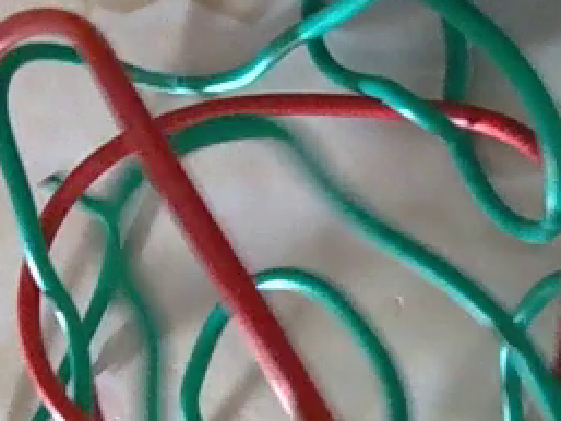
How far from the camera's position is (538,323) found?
4.56 inches

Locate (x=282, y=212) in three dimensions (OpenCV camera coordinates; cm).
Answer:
(0.1, 0.0, 13.7)

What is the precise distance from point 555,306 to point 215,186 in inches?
2.32

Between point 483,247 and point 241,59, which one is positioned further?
point 241,59

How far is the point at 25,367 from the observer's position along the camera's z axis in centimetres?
16.6

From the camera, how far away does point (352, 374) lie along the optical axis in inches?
5.16

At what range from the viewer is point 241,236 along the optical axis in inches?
5.56

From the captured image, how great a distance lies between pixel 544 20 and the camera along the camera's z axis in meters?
0.115

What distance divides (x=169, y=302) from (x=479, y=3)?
0.071m

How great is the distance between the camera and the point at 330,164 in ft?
0.435

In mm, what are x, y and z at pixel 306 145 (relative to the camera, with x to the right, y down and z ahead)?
(4, -10, 135)

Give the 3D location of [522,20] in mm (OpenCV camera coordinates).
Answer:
(34, -27, 117)

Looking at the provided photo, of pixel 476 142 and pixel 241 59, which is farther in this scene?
pixel 241 59

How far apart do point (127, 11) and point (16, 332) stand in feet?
0.208

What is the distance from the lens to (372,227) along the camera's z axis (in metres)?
0.129

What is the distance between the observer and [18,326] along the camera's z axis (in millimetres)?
157

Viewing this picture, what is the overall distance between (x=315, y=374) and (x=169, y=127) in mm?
46

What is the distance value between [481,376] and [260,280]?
0.038 meters

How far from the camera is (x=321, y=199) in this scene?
0.134 metres

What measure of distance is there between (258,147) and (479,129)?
3.8cm
